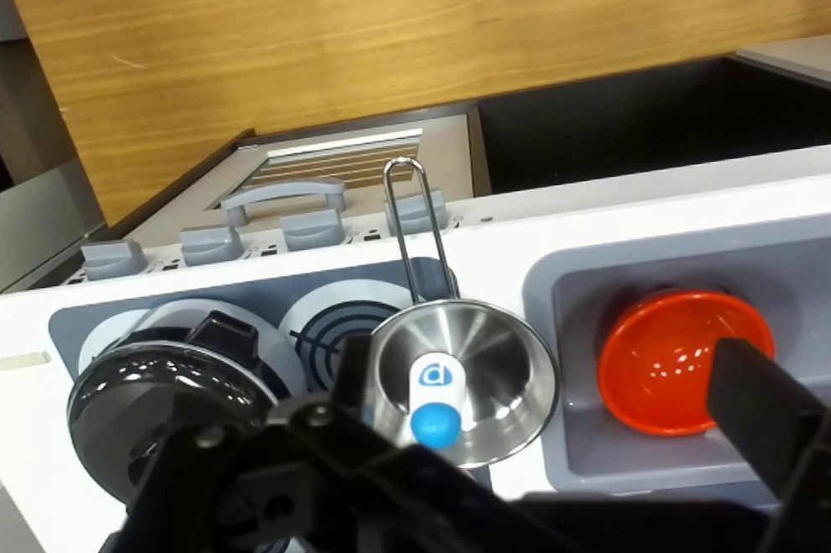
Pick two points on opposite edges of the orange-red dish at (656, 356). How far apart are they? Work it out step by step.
Actual size ≈ 11.0 cm
Opposite edges: (623, 423), (731, 295)
Size in pixels = √((731 − 623)² + (423 − 295)²) = 167 px
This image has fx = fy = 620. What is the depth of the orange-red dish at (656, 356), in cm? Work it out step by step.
Depth = focal length × actual size / size in pixels = 620 × 11.0 / 167 = 40.8 cm
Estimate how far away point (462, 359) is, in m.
0.38
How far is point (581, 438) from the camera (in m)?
0.44
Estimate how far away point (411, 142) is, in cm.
68.0
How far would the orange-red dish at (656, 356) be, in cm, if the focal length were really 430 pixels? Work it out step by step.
Depth = focal length × actual size / size in pixels = 430 × 11.0 / 167 = 28.3 cm
